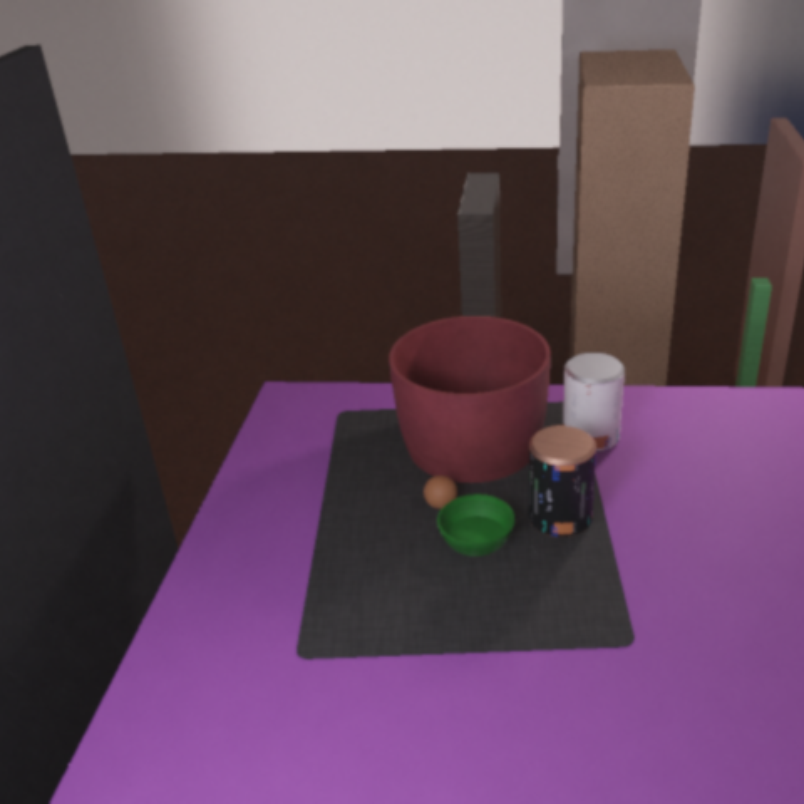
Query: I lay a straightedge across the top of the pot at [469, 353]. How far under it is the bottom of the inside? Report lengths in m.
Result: 0.134 meters
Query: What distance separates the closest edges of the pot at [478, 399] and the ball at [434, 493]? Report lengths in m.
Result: 0.022 meters
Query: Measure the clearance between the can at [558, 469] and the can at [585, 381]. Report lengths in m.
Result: 0.099 meters
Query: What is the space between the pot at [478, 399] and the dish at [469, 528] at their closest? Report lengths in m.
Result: 0.049 meters
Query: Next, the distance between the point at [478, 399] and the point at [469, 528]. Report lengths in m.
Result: 0.150 meters
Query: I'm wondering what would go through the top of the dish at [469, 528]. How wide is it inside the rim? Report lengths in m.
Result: 0.083 meters
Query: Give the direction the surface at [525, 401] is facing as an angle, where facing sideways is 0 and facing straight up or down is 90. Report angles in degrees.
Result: 1°
